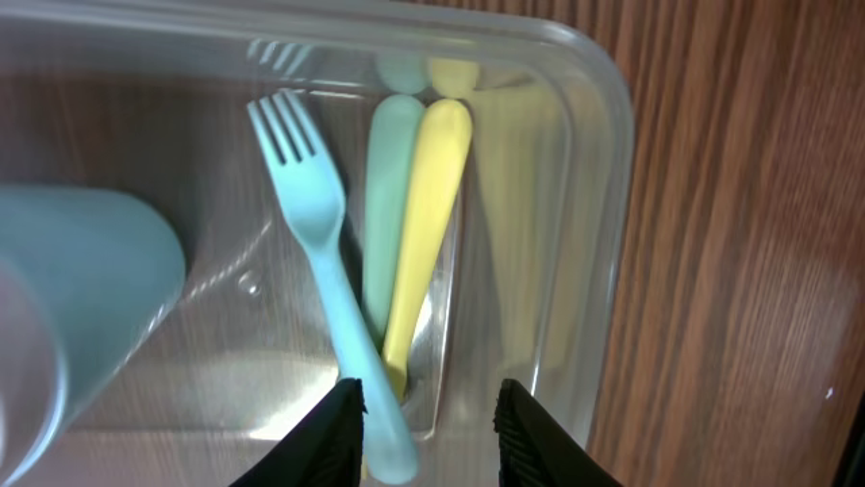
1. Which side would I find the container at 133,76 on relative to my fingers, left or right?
left
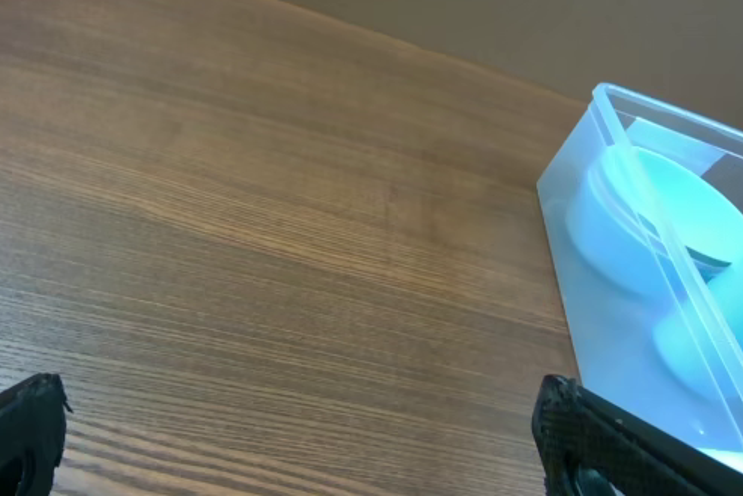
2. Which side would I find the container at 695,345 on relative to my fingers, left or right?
right
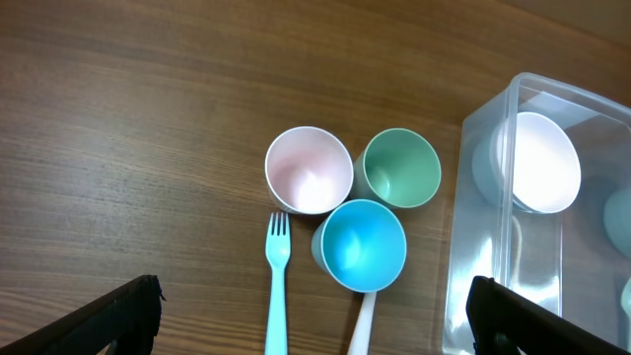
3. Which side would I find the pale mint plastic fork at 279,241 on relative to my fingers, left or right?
left
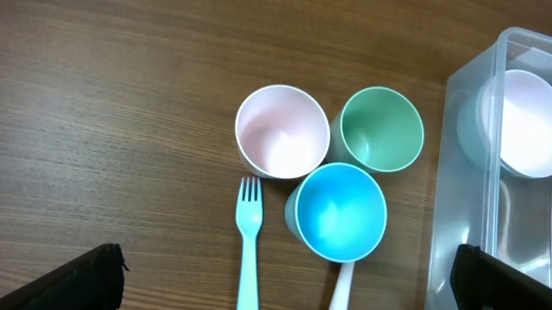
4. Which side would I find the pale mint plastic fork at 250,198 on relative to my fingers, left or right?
left
